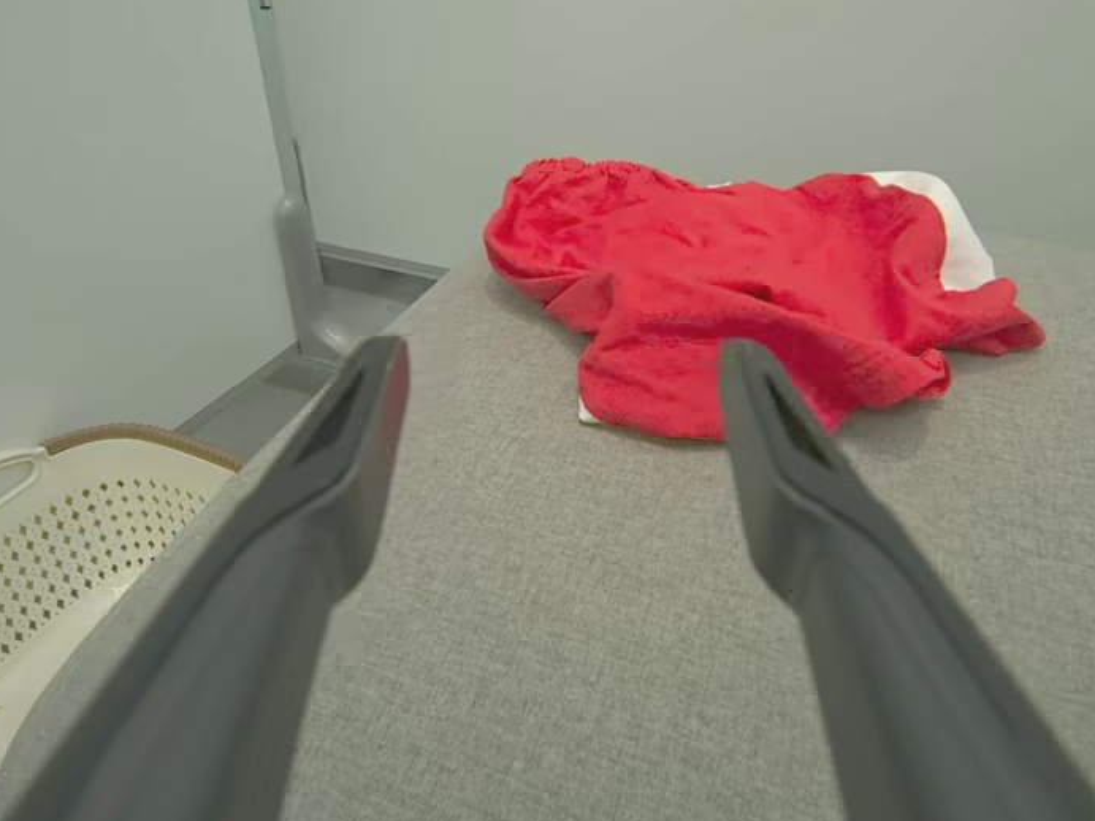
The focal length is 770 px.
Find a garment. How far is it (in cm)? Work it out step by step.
Location: (747, 282)
Endpoints: (527, 293), (1028, 317)
Size in pixels = √((1028 − 527)² + (317 − 293)²) = 502 px
Actual size ≈ 22.0 cm
Distance from the camera = focal length × actual size ÷ size in pixels = 770 × 22.0 ÷ 502 = 33.7 cm
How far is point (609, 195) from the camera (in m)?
0.441
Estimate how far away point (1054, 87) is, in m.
0.665
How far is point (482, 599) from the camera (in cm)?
24.6
